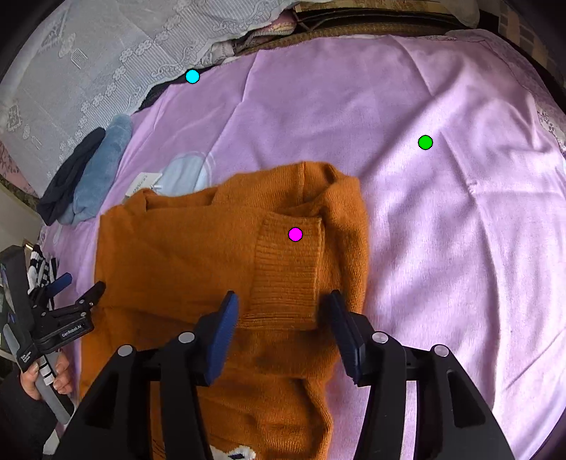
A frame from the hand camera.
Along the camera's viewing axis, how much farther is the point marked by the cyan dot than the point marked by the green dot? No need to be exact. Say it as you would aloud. twenty-eight centimetres
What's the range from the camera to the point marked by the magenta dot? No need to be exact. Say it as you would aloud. twelve centimetres
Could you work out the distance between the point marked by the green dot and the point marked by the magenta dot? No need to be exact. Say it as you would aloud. fourteen centimetres
